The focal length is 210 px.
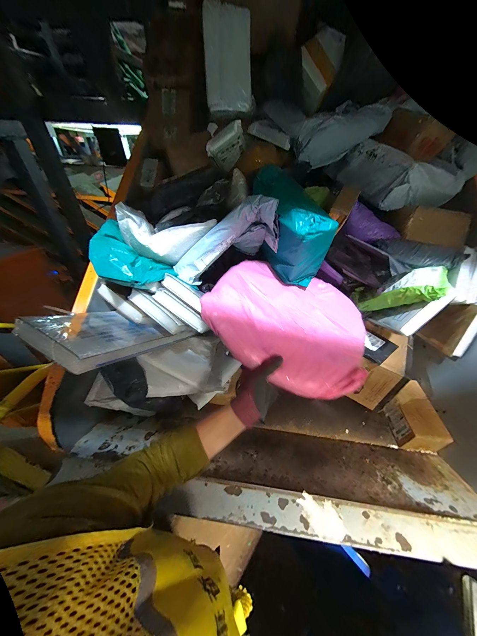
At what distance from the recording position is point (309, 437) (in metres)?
0.632

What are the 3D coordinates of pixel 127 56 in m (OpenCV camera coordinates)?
(-0.838, -1.982, 1.589)

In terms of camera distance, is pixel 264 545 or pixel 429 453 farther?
pixel 264 545

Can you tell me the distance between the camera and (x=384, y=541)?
16.43 inches

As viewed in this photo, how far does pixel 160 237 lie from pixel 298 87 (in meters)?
0.654

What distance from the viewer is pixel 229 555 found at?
919 mm

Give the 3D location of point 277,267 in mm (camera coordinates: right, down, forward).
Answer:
(104, -136, 565)

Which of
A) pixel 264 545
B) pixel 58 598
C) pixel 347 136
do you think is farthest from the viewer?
pixel 264 545

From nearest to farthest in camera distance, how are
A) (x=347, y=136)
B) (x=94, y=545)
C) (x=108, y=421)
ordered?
(x=94, y=545), (x=347, y=136), (x=108, y=421)

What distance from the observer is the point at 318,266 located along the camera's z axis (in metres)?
0.558

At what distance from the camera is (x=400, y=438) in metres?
0.624

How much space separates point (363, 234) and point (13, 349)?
174.9cm

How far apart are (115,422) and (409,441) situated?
851 millimetres

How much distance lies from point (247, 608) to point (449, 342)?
755mm

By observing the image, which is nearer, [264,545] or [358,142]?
[358,142]

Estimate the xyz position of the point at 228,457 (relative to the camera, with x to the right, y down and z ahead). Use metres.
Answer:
(-0.026, 0.351, 0.528)

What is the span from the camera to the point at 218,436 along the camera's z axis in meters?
0.373

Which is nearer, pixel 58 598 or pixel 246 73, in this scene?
pixel 58 598

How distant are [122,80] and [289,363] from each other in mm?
2350

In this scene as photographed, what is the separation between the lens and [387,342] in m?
0.635

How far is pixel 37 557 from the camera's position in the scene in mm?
153

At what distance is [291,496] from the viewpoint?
460mm

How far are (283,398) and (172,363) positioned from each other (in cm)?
37.2
